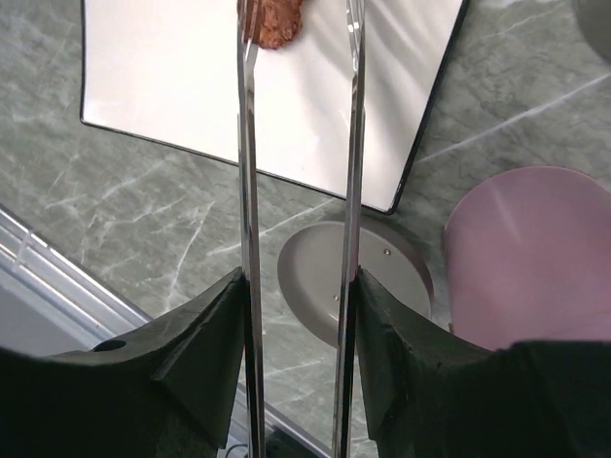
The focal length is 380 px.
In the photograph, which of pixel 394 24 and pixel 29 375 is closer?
pixel 29 375

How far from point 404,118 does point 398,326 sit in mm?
153

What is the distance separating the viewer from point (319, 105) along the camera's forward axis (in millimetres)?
224

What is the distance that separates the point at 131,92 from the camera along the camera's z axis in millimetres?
246

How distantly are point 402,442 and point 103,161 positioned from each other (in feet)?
0.987

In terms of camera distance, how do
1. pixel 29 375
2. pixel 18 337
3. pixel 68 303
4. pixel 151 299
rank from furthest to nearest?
pixel 18 337 → pixel 68 303 → pixel 151 299 → pixel 29 375

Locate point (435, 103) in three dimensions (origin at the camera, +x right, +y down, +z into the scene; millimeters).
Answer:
(76, -73, 220)

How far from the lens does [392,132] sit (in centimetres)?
21.5

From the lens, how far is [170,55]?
0.767 feet

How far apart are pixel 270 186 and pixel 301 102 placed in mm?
66

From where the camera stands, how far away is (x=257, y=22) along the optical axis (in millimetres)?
209

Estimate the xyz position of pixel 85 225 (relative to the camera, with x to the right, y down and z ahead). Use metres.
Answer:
(-0.191, -0.003, 0.333)

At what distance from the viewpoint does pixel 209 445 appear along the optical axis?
0.095m

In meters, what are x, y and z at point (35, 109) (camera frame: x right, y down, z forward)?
(-0.206, -0.091, 0.293)

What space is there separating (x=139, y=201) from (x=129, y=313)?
0.125 meters

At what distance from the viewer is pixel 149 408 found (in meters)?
0.062

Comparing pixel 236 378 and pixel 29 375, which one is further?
pixel 236 378

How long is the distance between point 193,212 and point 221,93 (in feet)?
0.327

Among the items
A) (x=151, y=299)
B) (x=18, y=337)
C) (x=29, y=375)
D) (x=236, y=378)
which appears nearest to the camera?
(x=29, y=375)

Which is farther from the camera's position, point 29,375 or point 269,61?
point 269,61

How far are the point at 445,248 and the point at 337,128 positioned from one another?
0.103m

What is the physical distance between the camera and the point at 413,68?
0.658 ft

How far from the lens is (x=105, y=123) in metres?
0.253
